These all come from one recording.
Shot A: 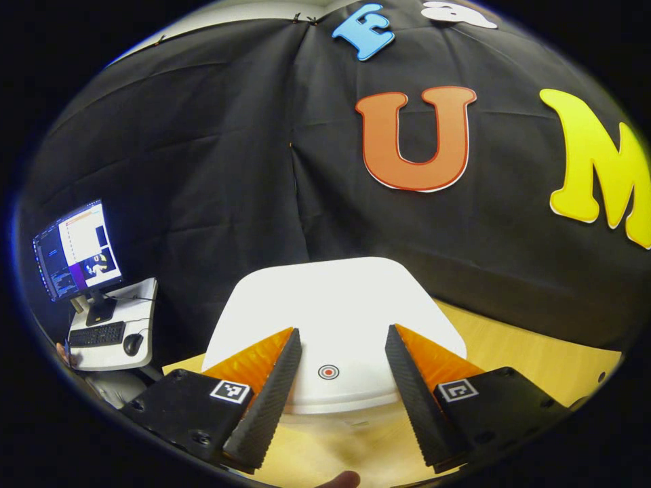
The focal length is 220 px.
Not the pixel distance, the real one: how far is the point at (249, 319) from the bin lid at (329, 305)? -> 7.6 centimetres
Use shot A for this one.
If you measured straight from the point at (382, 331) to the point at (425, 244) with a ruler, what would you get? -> 36.4 centimetres
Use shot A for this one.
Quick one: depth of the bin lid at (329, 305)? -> 18.8 centimetres
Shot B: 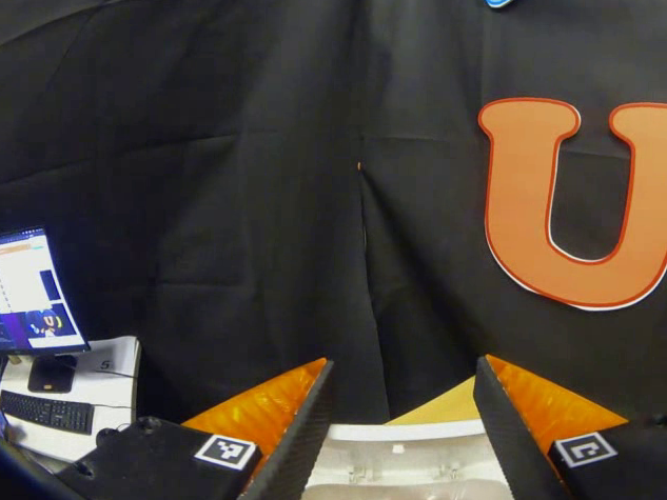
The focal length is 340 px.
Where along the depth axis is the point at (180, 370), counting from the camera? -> 81.7 centimetres
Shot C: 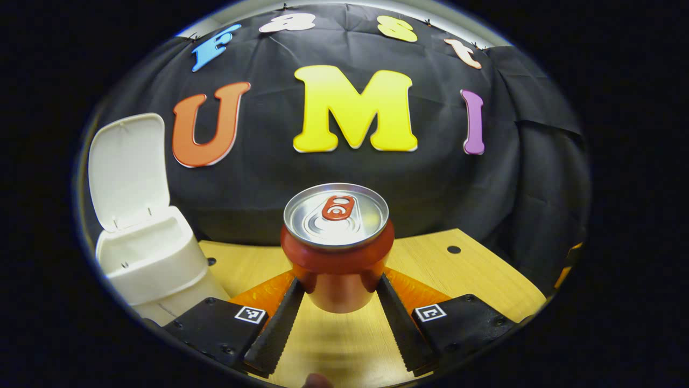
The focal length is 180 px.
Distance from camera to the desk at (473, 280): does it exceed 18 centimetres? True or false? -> true
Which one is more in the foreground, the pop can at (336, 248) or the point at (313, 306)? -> the pop can at (336, 248)
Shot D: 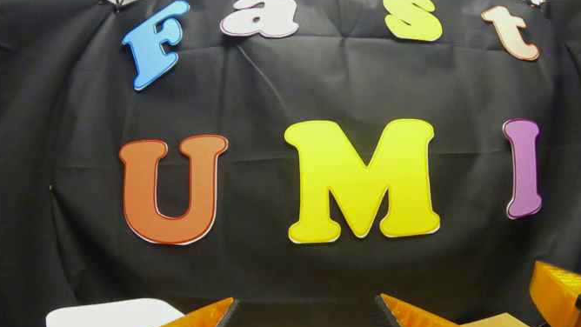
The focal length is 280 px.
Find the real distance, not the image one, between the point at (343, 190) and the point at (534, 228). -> 57.5 centimetres
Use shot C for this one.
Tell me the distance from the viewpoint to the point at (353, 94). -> 39.0 centimetres
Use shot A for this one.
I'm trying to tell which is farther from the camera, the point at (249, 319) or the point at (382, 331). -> the point at (249, 319)
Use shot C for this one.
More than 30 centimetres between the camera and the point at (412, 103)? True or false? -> true
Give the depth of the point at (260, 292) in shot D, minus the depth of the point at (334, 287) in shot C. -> 48.3 centimetres
